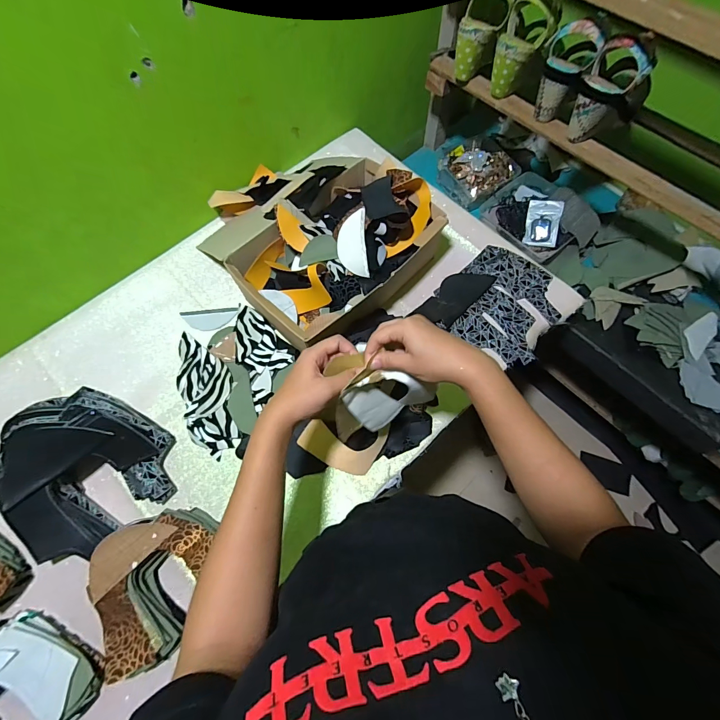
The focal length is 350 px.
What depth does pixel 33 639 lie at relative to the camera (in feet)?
1.431

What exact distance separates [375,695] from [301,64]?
813 millimetres

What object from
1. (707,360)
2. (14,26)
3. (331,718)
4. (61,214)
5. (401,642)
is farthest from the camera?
(707,360)

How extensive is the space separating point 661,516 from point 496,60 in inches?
55.19

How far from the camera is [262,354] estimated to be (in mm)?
587

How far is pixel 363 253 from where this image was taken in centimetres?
56.4

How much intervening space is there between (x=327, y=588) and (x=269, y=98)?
28.54 inches

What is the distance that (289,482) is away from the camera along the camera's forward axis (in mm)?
536

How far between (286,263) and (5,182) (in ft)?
1.251

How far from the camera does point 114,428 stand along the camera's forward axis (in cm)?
51.1

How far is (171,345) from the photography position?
0.622 meters

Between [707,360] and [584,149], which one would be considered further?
[707,360]

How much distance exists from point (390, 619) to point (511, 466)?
208mm

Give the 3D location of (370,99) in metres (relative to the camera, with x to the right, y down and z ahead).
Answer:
(0.023, -0.567, 0.748)

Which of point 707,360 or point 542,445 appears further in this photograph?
point 707,360

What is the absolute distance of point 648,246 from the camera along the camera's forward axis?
28.85 inches

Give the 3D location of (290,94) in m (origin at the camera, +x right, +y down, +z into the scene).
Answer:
(-0.127, -0.486, 0.632)

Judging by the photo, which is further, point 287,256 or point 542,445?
point 287,256

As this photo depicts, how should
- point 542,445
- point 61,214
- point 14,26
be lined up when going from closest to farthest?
1. point 542,445
2. point 14,26
3. point 61,214

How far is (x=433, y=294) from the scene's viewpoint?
640mm

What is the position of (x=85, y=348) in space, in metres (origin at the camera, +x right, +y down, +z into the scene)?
(-0.476, -0.022, 0.625)

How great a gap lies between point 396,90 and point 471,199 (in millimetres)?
288

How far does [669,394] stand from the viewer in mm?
679
